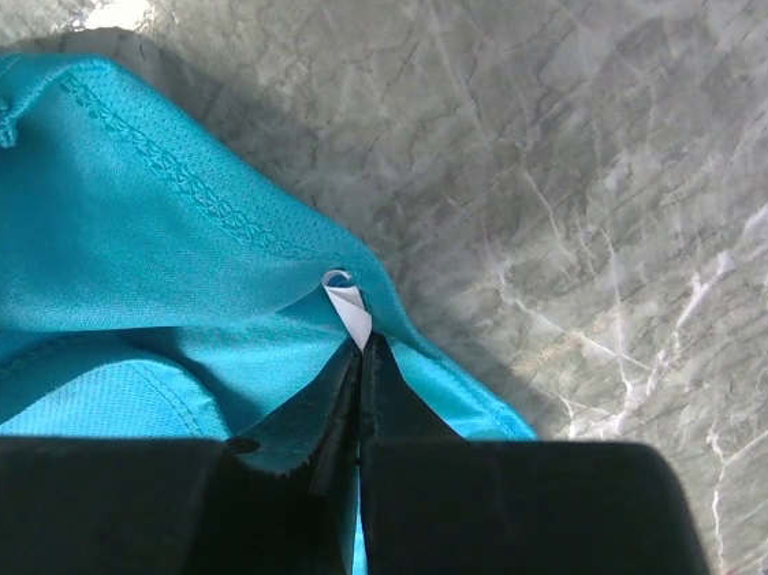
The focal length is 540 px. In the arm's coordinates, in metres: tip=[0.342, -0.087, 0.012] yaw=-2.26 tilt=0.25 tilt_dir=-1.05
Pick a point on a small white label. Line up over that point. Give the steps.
Small white label: at (346, 301)
Going straight down, the gripper lands at: (364, 341)
Error right in the image ≈ -0.004 m
Error up in the image ≈ 0.022 m
Image right, in the arm's axes = (cos(yaw), sin(yaw)) = (cos(-2.26), sin(-2.26)) = (-0.636, -0.772)
Image up, in the arm's axes = (-sin(yaw), cos(yaw)) = (0.772, -0.636)
Move = error right × image right + error up × image up = -0.004 × (-0.636, -0.772) + 0.022 × (0.772, -0.636) = (0.020, -0.011) m
Goal = tip + move = (0.342, -0.087) + (0.020, -0.011) = (0.362, -0.098) m
Distance to move = √(0.020² + (-0.011)²) = 0.023 m
Lined up before the move (within 0.02 m)? 0.023 ≥ 0.02, so no
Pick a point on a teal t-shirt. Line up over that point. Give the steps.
Teal t-shirt: at (140, 228)
Going straight down, the gripper lands at: (364, 341)
Error right in the image ≈ -0.048 m
Error up in the image ≈ 0.044 m
Image right, in the arm's axes = (cos(yaw), sin(yaw)) = (cos(-2.26), sin(-2.26)) = (-0.636, -0.772)
Image up, in the arm's axes = (-sin(yaw), cos(yaw)) = (0.772, -0.636)
Move = error right × image right + error up × image up = -0.048 × (-0.636, -0.772) + 0.044 × (0.772, -0.636) = (0.064, 0.009) m
Goal = tip + move = (0.342, -0.087) + (0.064, 0.009) = (0.406, -0.078) m
Distance to move = √(0.064² + 0.009²) = 0.065 m
Lined up before the move (within 0.02 m)? 0.065 ≥ 0.02, so no
